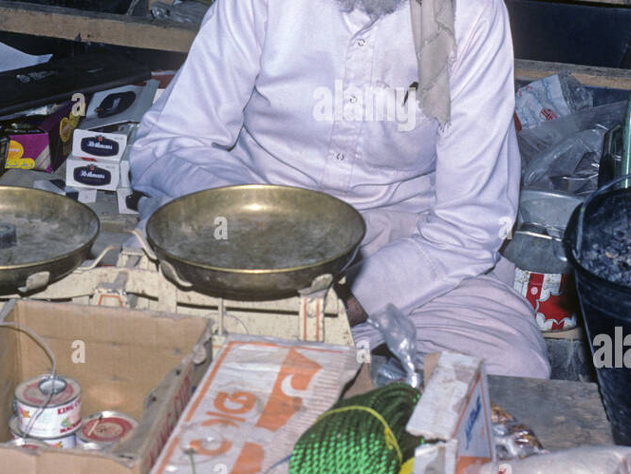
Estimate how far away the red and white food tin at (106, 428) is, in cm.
174.8
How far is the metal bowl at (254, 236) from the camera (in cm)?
209.0
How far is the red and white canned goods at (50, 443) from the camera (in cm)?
172.3
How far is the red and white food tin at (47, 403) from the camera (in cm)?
172.0
